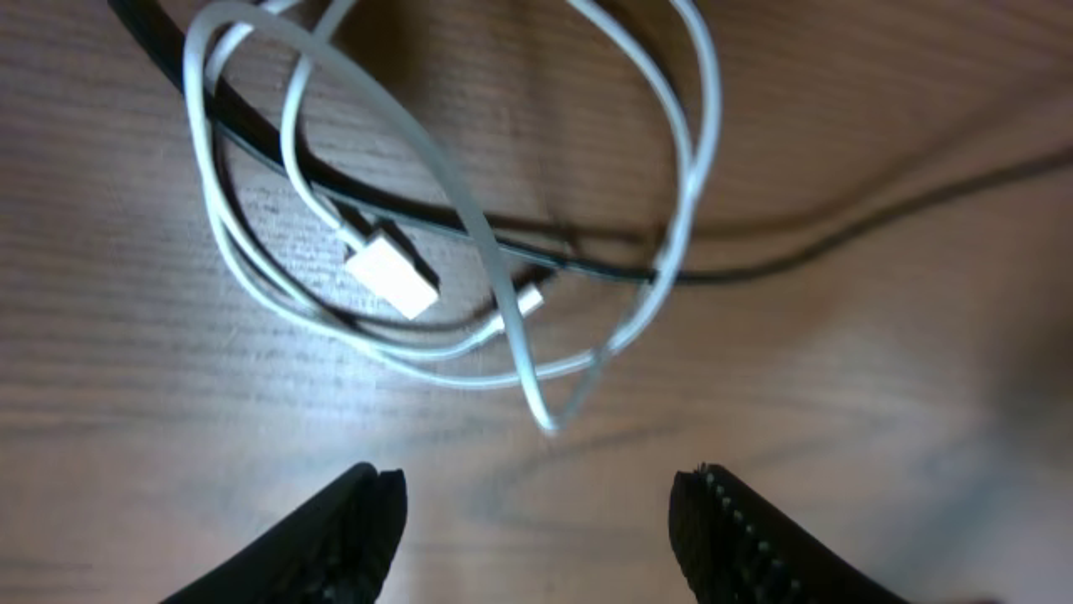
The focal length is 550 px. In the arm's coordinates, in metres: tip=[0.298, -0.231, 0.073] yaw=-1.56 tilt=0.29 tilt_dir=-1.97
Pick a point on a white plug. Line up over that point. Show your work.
White plug: pixel (381, 267)
Going straight down, the gripper lands at: (466, 275)
Error right in the image: about -0.024 m
Error up in the image: about 0.007 m
Image right, in the arm's axes = (cos(yaw), sin(yaw)) = (cos(-1.56), sin(-1.56)) = (0.011, -1.000)
Image up, in the arm's axes = (-sin(yaw), cos(yaw)) = (1.000, 0.011)
Move = error right * image right + error up * image up = -0.024 * (0.011, -1.000) + 0.007 * (1.000, 0.011) = (0.007, 0.024) m
New position = tip + move = (0.298, -0.231) + (0.007, 0.024) = (0.305, -0.207) m
Distance to move = sqrt(0.007^2 + 0.024^2) = 0.025 m
Lined up before the move (within 0.02 m)? 0.025 >= 0.02, so no
